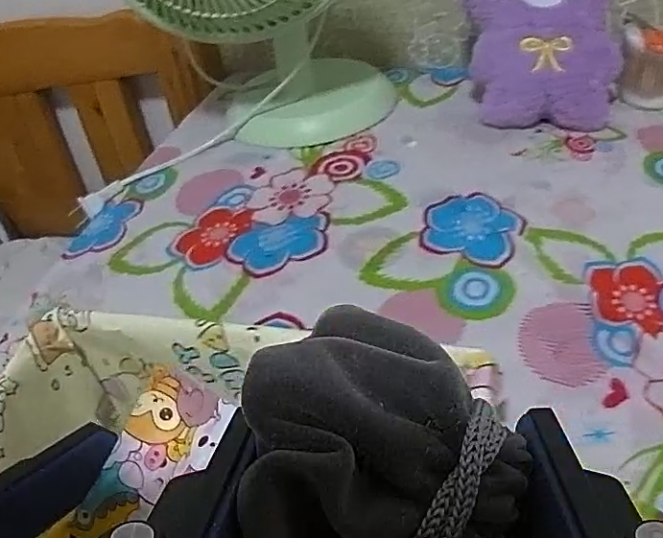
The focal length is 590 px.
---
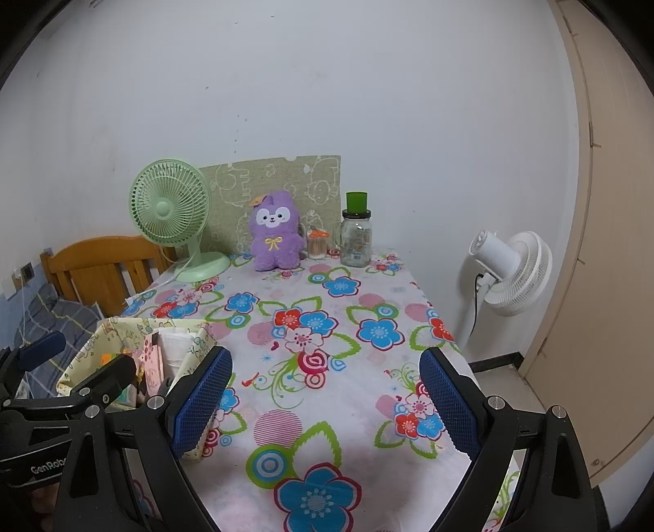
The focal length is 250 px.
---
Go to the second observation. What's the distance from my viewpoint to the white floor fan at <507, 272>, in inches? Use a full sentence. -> From the look of it, the white floor fan at <507, 272> is 24.3in from the camera.
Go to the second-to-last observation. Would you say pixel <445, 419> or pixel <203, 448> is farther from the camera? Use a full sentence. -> Of pixel <445, 419> and pixel <203, 448>, the more distant from the viewpoint is pixel <203, 448>.
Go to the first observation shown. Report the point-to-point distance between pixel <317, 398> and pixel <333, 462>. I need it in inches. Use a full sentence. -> Taking depth into account, pixel <317, 398> and pixel <333, 462> are 0.5in apart.
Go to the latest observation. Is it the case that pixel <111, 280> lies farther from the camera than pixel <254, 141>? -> yes
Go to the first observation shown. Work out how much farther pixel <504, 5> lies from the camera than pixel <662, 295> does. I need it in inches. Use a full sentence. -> The difference in camera distance, pixel <504, 5> minus pixel <662, 295>, is 5.6in.
